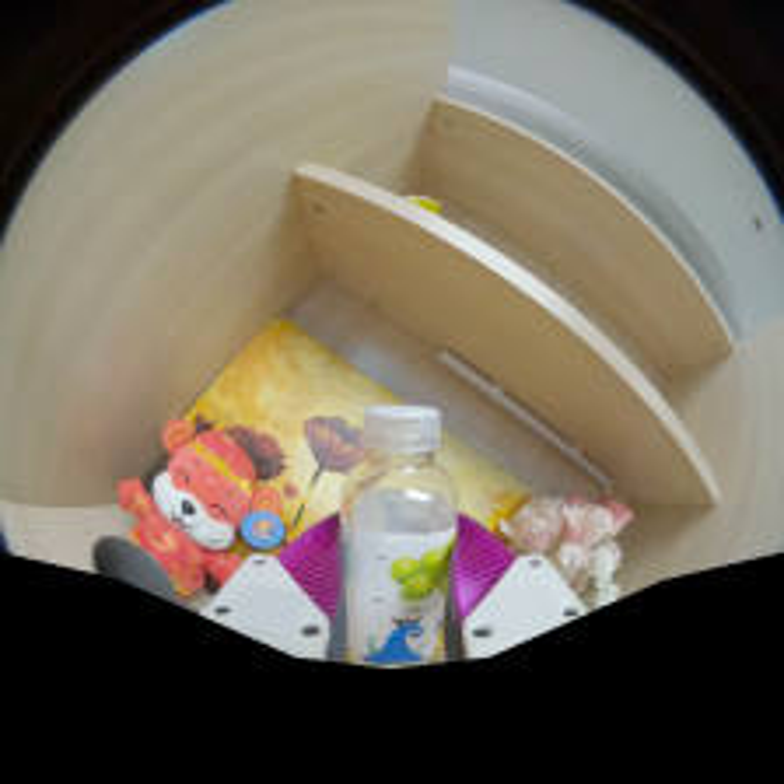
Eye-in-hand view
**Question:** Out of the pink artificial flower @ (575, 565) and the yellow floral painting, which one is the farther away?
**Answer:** When the pink artificial flower @ (575, 565) and the yellow floral painting are compared by camera distance, the farther is the yellow floral painting.

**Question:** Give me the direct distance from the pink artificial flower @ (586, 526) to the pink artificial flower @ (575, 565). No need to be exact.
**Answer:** The direct distance between the pink artificial flower @ (586, 526) and the pink artificial flower @ (575, 565) works out to 2 inches.

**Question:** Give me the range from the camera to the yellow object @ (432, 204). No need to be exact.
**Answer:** The yellow object @ (432, 204) has a depth from the camera of 11 inches.

